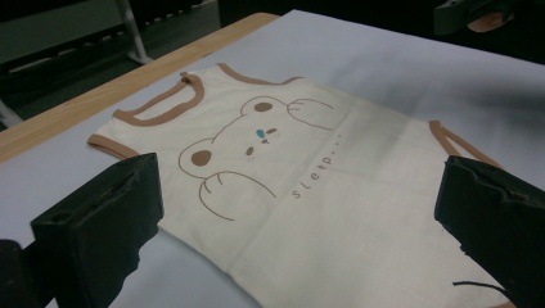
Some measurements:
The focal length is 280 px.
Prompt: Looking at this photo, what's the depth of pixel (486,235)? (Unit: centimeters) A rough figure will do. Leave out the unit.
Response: 7

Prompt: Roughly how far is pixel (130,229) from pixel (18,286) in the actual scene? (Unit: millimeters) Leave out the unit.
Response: 25

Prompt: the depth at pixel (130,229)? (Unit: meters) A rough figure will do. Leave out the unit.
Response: 0.07

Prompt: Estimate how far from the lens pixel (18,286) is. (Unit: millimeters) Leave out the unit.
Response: 46

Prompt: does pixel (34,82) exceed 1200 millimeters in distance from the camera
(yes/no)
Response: Yes

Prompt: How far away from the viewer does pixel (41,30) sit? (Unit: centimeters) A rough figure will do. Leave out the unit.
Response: 134

